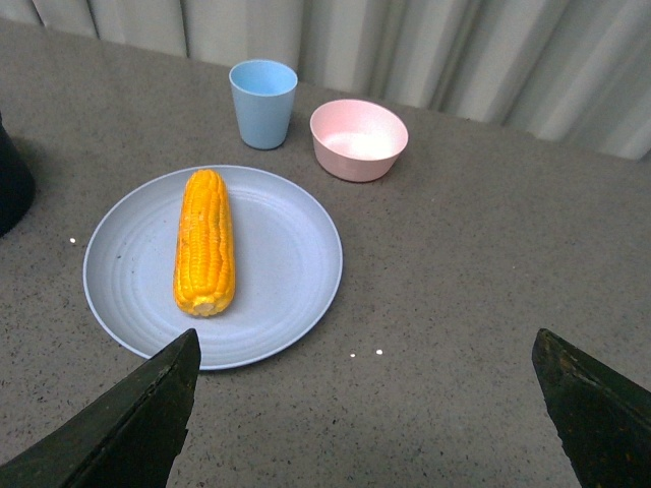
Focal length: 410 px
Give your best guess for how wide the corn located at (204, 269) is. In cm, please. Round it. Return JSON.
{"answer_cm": 5}

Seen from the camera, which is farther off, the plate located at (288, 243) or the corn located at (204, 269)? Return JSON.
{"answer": "plate"}

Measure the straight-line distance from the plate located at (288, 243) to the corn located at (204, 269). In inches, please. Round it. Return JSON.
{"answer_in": 4}

